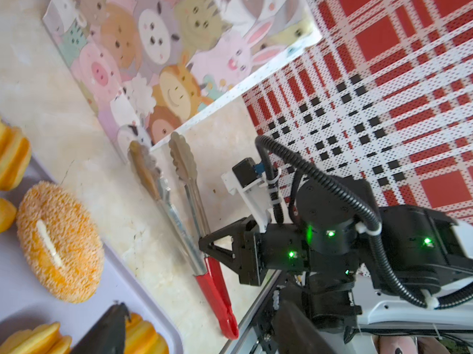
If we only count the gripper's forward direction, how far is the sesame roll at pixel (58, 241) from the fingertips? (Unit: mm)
The sesame roll at pixel (58, 241) is 109 mm ahead.
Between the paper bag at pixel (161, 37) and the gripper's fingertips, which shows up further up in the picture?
The paper bag at pixel (161, 37) is further up in the picture.
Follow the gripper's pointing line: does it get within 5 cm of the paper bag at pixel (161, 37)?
No.
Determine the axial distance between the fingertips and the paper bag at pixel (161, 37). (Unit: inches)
9.3 in more.
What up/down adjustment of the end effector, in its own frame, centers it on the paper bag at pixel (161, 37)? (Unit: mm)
For the arm to point straight at the paper bag at pixel (161, 37), its up/down shift in the end effector's frame is 95 mm up.
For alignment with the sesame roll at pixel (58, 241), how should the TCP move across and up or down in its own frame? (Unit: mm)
The sideways and vertical offset from the gripper's axis to the sesame roll at pixel (58, 241) is 123 mm to the left and 55 mm down.
